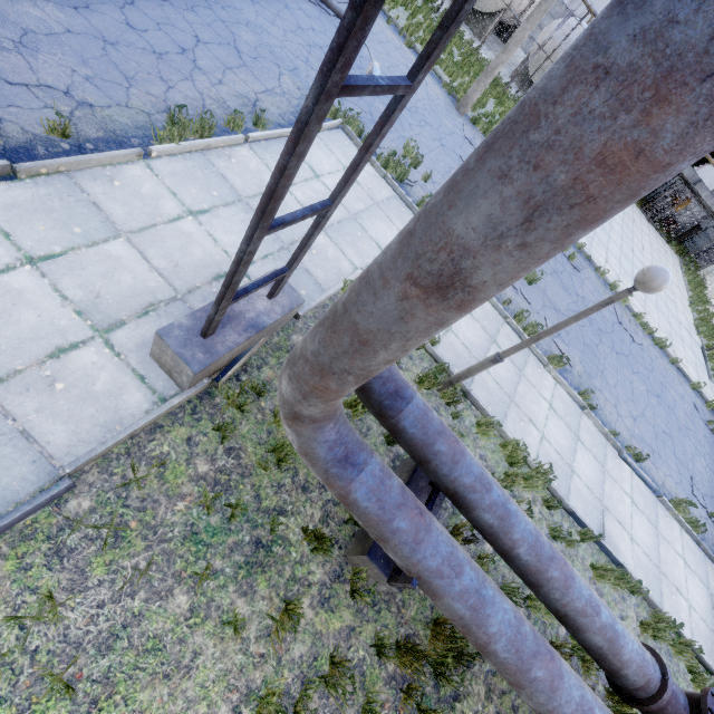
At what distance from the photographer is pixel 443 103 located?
1339 cm

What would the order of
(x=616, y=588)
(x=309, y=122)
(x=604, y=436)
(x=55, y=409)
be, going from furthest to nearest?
(x=604, y=436) → (x=616, y=588) → (x=55, y=409) → (x=309, y=122)

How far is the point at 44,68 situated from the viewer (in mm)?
4773

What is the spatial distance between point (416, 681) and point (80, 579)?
3614 millimetres

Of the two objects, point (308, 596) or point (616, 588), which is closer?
point (308, 596)

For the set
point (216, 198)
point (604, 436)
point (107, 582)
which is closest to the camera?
point (107, 582)

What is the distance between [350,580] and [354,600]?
0.20 m

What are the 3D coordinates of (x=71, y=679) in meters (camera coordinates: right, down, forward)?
(-2.13, 2.42, 2.67)

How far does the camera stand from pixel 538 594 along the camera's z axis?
4.24 meters

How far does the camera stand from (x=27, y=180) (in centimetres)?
404

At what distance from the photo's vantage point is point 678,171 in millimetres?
1185

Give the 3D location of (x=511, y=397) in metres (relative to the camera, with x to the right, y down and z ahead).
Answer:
(3.23, 0.85, 7.45)

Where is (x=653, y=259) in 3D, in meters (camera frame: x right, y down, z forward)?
(19.15, -6.31, 23.08)

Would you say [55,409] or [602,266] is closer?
[55,409]

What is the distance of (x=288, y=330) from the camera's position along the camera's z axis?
5105 mm

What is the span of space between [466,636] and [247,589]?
7.22ft

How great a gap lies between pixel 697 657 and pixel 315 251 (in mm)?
10721

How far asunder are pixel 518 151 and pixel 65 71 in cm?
670

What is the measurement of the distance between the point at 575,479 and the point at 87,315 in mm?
8775

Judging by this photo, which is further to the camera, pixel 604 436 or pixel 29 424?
pixel 604 436

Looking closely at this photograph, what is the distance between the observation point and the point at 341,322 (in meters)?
2.19

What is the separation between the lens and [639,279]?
387 centimetres

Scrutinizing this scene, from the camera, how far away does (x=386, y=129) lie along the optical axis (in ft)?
8.94
